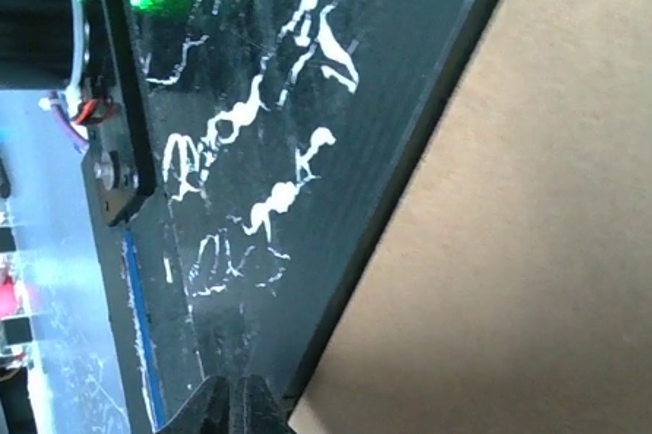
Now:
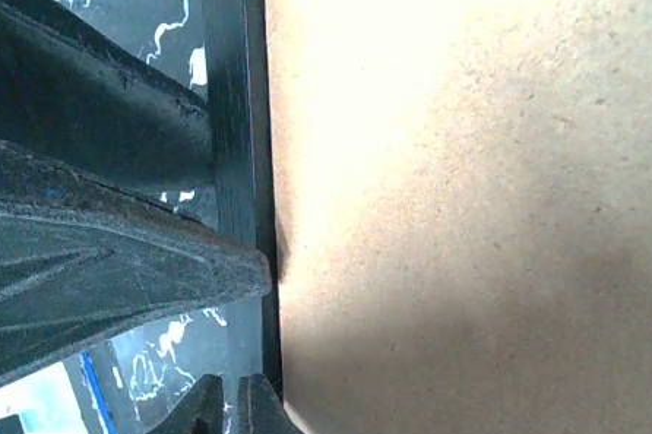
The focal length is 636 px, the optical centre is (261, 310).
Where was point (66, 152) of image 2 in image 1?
out of view
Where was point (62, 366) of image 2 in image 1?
[95, 257]
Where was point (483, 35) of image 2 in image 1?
out of view
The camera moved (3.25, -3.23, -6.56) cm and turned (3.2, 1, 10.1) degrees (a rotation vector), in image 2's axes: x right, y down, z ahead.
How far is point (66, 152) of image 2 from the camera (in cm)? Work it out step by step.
In image 1: out of view, so can't triangulate
Estimated depth ≈ 14.7 cm
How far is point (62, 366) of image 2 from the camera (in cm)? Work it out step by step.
In image 1: (95, 257)
Lens distortion: small
With the camera's turn undone = (95, 257) rotated by (-3.2, -1, -10.1) degrees = (80, 323)
Shift in y = 323 − 366 = -43 px
Pixels from centre = 323 − 310 = 13 px
Depth = (focal length × move down − pixels from centre × move ahead) ÷ shift = (636 × (-3.23) − 13 × (-6.56)) ÷ (-43) = (-2054.28 − (-85.28)) ÷ (-43) = -1969 ÷ (-43) = 45.8 cm
